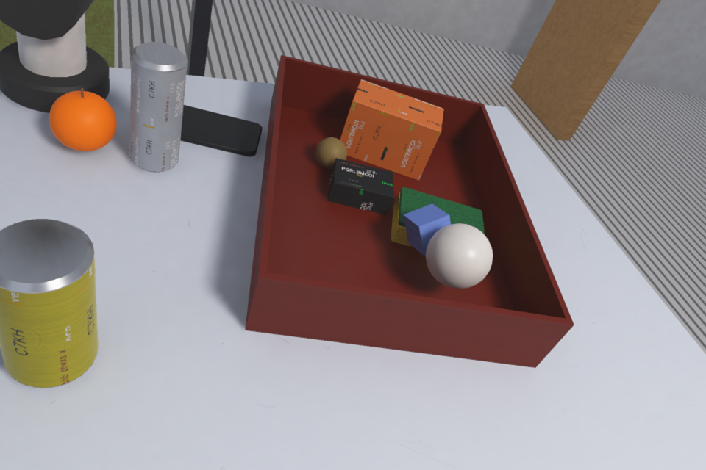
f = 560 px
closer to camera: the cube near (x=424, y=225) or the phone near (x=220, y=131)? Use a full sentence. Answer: Weighing the cube near (x=424, y=225) against the phone near (x=220, y=131) for camera distance, the nearer is the cube.
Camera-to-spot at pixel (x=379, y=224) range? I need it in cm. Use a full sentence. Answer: Along the camera's viewing axis, the spot at pixel (x=379, y=224) is 67.1 cm out.
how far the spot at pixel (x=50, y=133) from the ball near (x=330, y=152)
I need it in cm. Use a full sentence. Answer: In the real scene, the spot at pixel (x=50, y=133) and the ball near (x=330, y=152) are separated by 31.8 cm, point to point.
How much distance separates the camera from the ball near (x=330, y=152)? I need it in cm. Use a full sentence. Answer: From where the picture was taken, the ball near (x=330, y=152) is about 69.4 cm away.
